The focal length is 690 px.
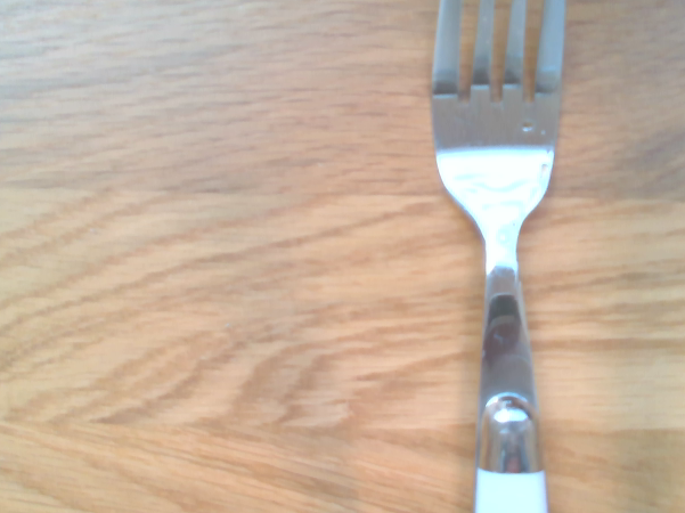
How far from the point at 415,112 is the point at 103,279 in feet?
0.24

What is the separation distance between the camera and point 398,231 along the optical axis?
0.14 m

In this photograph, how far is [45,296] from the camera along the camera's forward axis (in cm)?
14.5

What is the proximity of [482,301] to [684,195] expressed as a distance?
0.154 feet

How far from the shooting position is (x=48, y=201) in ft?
0.48

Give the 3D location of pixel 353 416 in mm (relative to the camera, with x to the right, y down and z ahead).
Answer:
(2, 33, 144)

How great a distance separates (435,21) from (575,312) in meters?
0.07

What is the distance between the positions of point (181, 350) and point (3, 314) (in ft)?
0.12

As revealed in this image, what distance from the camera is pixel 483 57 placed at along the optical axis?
14.3 centimetres

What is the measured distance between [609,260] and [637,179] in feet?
0.06

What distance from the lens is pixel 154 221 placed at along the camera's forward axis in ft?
0.48

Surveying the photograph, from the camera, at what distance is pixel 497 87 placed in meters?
0.14

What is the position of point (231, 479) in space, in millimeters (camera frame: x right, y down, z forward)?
(-23, 46, 144)

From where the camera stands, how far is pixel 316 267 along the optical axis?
0.14 m

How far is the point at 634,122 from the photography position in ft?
0.47

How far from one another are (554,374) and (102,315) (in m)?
0.10

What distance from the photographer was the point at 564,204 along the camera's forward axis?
0.14m

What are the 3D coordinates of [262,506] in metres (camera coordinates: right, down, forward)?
(-0.016, 0.052, 0.144)
